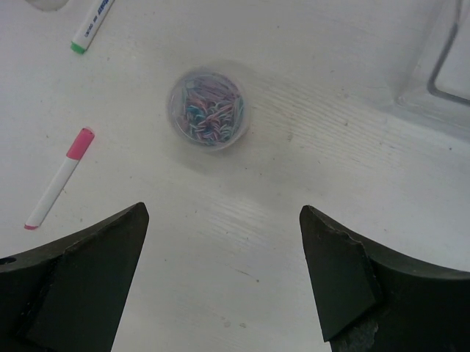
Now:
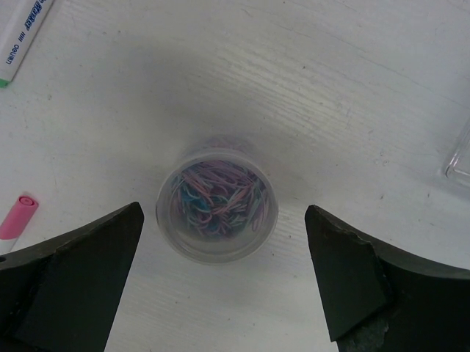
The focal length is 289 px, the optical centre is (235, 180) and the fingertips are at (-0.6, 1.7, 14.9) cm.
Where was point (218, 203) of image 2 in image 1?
[212, 113]
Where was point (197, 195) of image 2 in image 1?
[196, 106]
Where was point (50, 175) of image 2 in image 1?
[103, 113]
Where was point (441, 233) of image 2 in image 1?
[402, 155]
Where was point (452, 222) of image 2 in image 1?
[409, 144]
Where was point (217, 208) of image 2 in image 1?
[210, 115]
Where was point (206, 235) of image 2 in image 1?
[203, 138]
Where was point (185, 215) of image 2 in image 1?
[189, 122]
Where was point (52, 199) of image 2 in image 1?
[103, 131]
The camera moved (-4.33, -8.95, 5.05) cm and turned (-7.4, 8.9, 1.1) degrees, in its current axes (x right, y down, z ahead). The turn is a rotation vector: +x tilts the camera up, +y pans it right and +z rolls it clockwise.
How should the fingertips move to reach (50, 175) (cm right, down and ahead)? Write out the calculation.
In image 1: (103, 113)
Lens distortion: small
Without the rotation = (103, 113) rotated by (7.4, -8.9, -1.1) degrees = (35, 67)
Shift in y = 67 - 175 = -108 px
Pixels from centre = 67 - 180 = -113 px
Depth = (focal length * move down - pixels from centre * move ahead) / shift = (289 * (-8.95) - (-113) * 5.05) / (-108) = (-2586.55 - (-570.65)) / (-108) = -2015.9 / (-108) = 18.7 cm
Right of the camera = (x - centre x) * depth / focal length = (50 - 235) * 18.7 / 289 = -12.0 cm
Down from the camera = (y - centre y) * depth / focal length = (175 - 180) * 18.7 / 289 = -0.3 cm
From the fingertips = (right, down, depth) - fingertips = (-12.0, -0.3, 18.7) - (-0.6, 1.7, 14.9) = (-11.4, -2.0, 3.8) cm
Between the fingers? no
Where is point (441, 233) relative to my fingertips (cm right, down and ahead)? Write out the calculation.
In image 1: (402, 155)
Lens distortion: small
Without the rotation = (402, 155) rotated by (7.4, -8.9, -1.1) degrees = (348, 117)
Shift in y = 117 - 233 = -116 px
Pixels from centre = 117 - 180 = -63 px
Depth = (focal length * move down - pixels from centre * move ahead) / shift = (289 * (-8.95) - (-63) * 5.05) / (-116) = (-2586.55 - (-318.15)) / (-116) = -2268.4 / (-116) = 19.6 cm
Right of the camera ~ 14.2 cm
Down from the camera ~ 3.7 cm
From the fingertips = (right, down, depth) - fingertips = (14.2, 3.7, 19.6) - (-0.6, 1.7, 14.9) = (14.8, 2.0, 4.7) cm
Between the fingers? no
